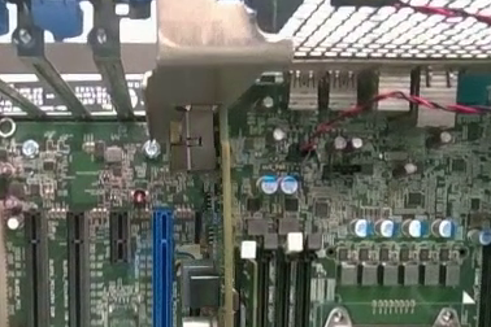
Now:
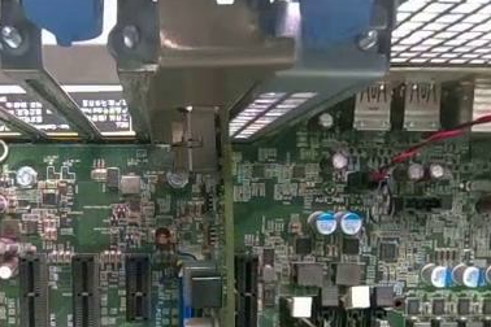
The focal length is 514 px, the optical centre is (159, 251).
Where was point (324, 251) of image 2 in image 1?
[269, 208]
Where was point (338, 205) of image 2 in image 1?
[281, 171]
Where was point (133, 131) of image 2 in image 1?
[115, 112]
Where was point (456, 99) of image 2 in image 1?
[369, 85]
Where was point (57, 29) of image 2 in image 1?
[55, 31]
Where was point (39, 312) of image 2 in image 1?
[40, 256]
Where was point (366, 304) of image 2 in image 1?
[300, 247]
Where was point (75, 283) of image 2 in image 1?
[70, 233]
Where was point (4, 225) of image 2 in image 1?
[12, 187]
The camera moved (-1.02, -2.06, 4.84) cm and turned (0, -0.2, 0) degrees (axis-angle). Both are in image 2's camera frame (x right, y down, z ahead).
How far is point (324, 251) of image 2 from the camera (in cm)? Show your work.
In image 1: (269, 208)
Lens distortion: small
Without the rotation = (269, 208) rotated by (0, 0.2, 0) degrees = (271, 208)
Disparity in x = 271 - 324 = -53 px
Pixels from centre = 271 - 159 = 112 px
Depth = (focal length · move right - pixels from centre · move ahead) / disparity = (514 · (-1.02) - 112 · 4.84) / (-53) = (-524.28 - 542.08) / (-53) = -1066.36 / (-53) = 20.1 cm
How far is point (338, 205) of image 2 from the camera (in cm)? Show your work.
In image 1: (281, 171)
Lens distortion: small
Without the rotation = (281, 171) rotated by (0, 0.2, 0) degrees = (283, 171)
Disparity in x = 283 - 338 = -55 px
Pixels from centre = 283 - 159 = 124 px
Depth = (focal length · move right - pixels from centre · move ahead) / disparity = (514 · (-1.02) - 124 · 4.84) / (-55) = (-524.28 - 600.16) / (-55) = -1124.44 / (-55) = 20.4 cm
